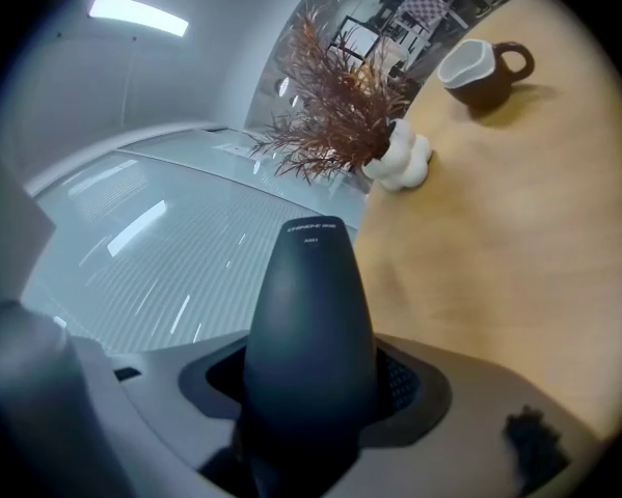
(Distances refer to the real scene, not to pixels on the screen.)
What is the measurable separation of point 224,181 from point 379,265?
0.920 metres

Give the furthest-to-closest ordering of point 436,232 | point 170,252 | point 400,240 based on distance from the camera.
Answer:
point 170,252 → point 400,240 → point 436,232

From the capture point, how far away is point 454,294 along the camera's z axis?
0.138 meters

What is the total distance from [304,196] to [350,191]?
2.980 feet

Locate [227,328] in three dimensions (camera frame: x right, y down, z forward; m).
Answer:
(-0.217, 0.205, 0.355)

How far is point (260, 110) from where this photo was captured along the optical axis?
4.517 meters

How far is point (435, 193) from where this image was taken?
208 mm

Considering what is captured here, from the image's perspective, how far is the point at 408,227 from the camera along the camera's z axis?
0.249 m

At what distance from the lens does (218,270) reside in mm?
455

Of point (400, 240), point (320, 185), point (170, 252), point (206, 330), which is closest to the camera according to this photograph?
point (400, 240)

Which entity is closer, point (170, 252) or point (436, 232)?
point (436, 232)

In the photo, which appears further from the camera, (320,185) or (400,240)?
(320,185)

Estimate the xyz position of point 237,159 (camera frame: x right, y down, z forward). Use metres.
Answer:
(-0.588, -0.715, 1.088)

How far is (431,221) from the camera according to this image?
0.203 m

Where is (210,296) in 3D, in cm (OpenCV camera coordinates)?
(-28.4, 13.2, 39.0)

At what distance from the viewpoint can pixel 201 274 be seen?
1.374 ft

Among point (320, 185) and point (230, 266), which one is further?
point (320, 185)

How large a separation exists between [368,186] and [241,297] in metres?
2.144

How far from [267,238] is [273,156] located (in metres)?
1.327

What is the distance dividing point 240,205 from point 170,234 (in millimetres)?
346

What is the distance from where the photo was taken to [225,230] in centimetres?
57.6

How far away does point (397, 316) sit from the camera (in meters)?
0.206

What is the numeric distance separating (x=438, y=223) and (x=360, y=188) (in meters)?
2.226
